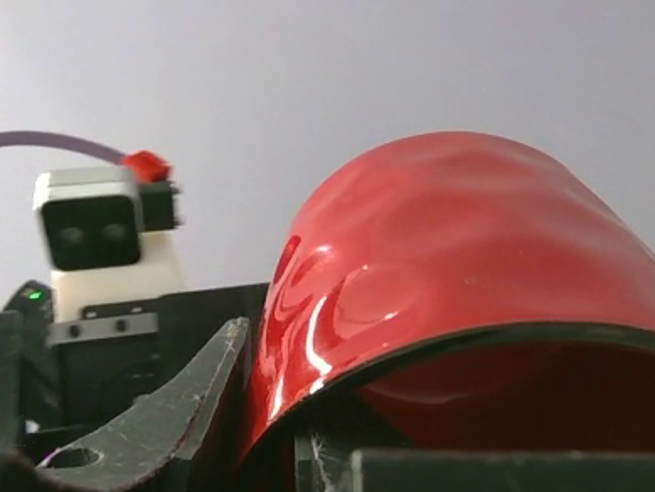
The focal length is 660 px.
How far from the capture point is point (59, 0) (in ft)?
2.261

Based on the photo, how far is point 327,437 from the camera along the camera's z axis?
3.26 inches

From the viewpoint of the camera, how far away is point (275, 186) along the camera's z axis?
2.392ft

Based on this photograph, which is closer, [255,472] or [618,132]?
[255,472]

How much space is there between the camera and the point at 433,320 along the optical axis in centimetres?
8.4

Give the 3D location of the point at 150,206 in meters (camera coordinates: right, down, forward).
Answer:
(-0.079, -0.018, 0.291)

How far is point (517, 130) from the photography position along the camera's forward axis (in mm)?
704

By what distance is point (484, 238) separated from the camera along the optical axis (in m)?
0.099

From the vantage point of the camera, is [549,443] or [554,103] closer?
[549,443]

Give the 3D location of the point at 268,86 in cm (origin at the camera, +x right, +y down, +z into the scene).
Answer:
(-6.3, -16.9, 70.3)

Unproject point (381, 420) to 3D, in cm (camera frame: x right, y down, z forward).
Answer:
(0.7, 2.4, 9.0)

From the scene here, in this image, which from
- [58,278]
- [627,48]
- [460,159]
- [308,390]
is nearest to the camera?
[308,390]

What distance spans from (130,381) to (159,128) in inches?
18.86

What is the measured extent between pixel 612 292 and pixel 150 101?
68.3cm

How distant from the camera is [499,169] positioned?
12.4 cm

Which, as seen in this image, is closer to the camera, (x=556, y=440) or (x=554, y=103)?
(x=556, y=440)

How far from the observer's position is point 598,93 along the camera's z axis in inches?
27.29

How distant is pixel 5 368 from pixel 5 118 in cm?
56.0

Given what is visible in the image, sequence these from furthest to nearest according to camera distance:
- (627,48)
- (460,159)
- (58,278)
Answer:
(627,48) → (58,278) → (460,159)

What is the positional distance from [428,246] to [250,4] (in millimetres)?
641

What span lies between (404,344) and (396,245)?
26 mm

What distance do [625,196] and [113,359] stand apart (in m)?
0.603

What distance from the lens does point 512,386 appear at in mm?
156
